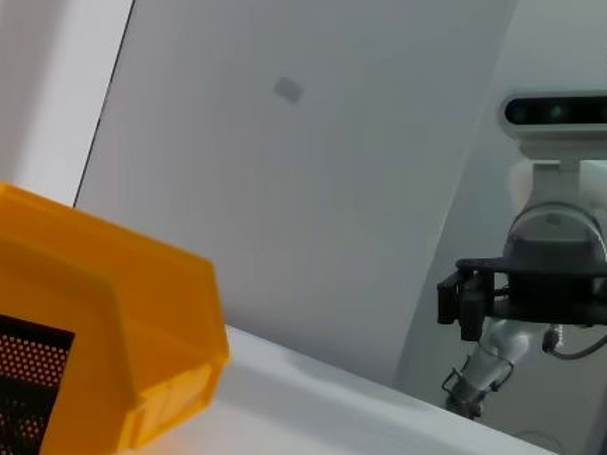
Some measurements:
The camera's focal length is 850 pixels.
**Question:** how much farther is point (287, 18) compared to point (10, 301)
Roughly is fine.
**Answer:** 420 mm.

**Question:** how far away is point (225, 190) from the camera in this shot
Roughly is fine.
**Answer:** 943 mm.

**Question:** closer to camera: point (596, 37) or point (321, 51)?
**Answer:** Point (321, 51).

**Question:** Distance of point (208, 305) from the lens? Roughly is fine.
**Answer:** 595 mm.

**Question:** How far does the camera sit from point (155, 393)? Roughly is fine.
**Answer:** 497 mm.

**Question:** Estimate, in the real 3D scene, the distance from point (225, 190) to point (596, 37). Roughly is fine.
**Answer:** 1743 mm.

